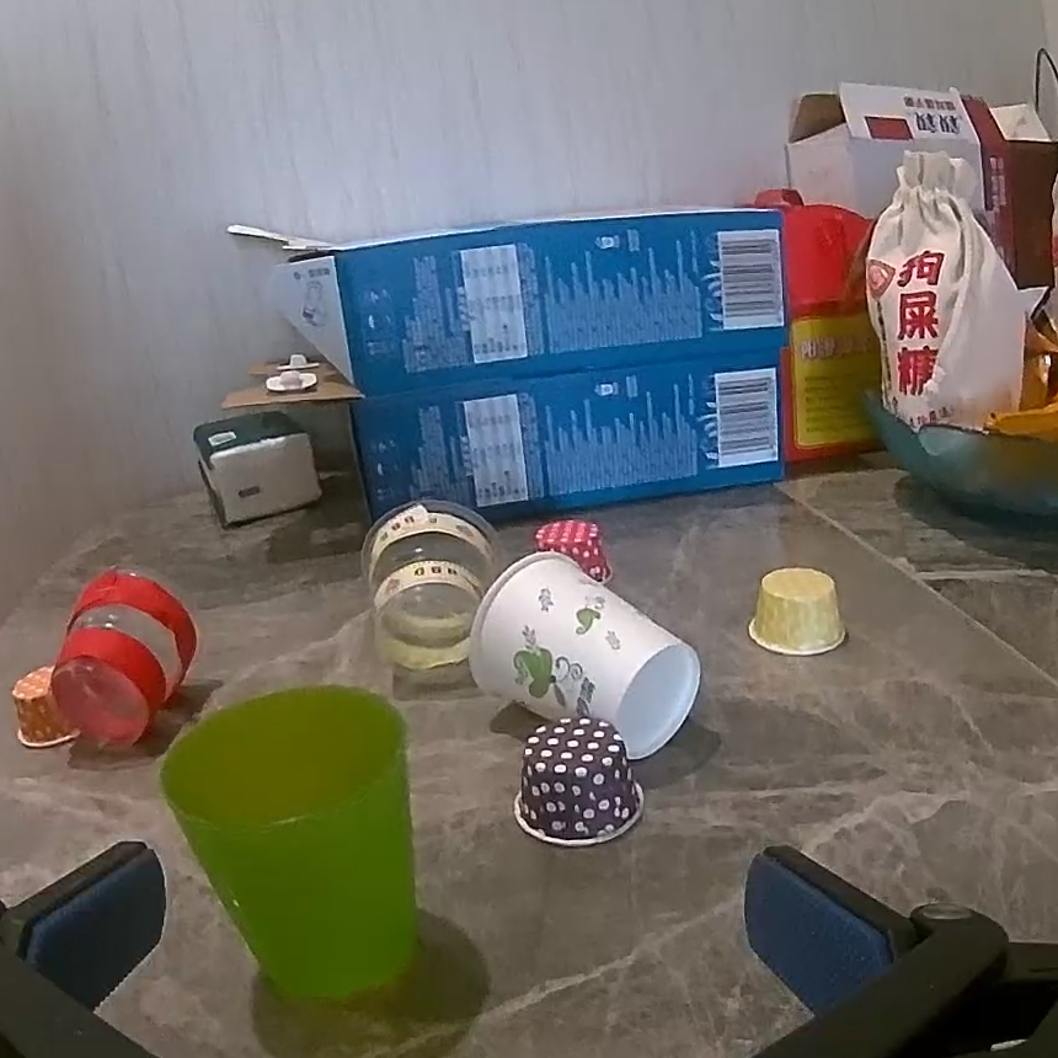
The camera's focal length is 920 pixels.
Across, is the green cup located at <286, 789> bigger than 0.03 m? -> yes
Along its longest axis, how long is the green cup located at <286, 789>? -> 0.098 m
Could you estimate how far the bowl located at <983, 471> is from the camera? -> 0.479 m
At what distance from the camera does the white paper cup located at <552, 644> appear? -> 0.367 m
